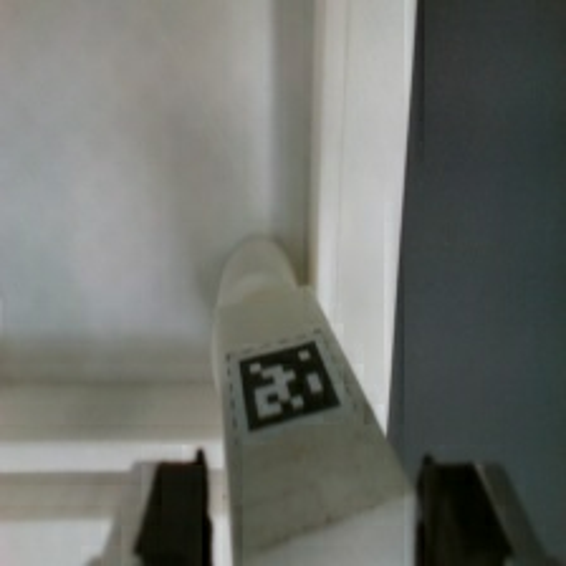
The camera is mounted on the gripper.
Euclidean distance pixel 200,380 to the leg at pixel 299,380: 81 mm
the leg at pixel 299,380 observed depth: 99 mm
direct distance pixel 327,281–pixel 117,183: 82 mm
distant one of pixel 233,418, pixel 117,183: pixel 117,183
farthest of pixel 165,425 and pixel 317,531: pixel 165,425
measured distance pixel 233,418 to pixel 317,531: 28 mm
